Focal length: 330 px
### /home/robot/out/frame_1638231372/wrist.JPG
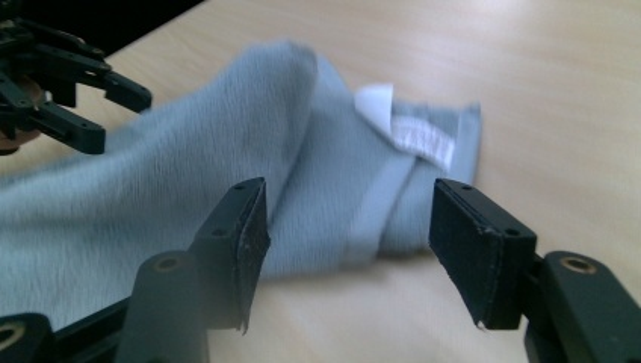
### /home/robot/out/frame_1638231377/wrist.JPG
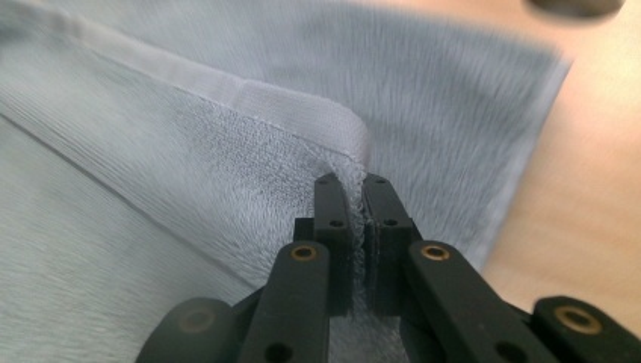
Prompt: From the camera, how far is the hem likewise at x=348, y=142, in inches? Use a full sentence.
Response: The hem likewise at x=348, y=142 is at a depth of 4.7 inches.

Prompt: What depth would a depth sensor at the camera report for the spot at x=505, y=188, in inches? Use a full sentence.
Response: In this image, the depth of the spot at x=505, y=188 is roughly 4.3 inches.

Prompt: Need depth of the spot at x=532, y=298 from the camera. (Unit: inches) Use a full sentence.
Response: The image puts the spot at x=532, y=298 at a depth of 4.4 inches.

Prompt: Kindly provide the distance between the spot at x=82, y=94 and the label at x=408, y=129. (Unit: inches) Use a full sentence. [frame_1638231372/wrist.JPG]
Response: As the crow flies, the spot at x=82, y=94 to the label at x=408, y=129 is 16.5 inches.

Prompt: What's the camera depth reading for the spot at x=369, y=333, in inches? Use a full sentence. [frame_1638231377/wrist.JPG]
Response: The spot at x=369, y=333 lies at roughly 3.4 inches from the camera.

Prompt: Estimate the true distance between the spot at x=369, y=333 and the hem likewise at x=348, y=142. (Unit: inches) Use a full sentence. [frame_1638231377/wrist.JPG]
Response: The real-world distance between the spot at x=369, y=333 and the hem likewise at x=348, y=142 is approximately 2.5 inches.

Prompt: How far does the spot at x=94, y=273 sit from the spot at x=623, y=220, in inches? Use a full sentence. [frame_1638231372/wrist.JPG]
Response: The spot at x=623, y=220 and the spot at x=94, y=273 are 12.3 inches apart.

